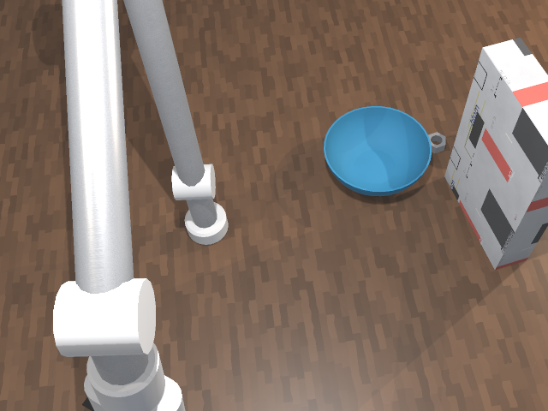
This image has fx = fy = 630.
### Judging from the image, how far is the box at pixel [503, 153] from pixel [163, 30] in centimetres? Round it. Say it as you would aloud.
Forty-nine centimetres.

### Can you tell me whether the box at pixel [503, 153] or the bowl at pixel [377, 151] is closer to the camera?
The box.

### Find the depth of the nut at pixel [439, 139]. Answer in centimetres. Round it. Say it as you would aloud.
One hundred fifteen centimetres.

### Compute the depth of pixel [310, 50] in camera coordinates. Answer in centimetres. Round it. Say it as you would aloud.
One hundred thirty centimetres.

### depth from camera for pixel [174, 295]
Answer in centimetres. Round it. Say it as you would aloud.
One hundred three centimetres.

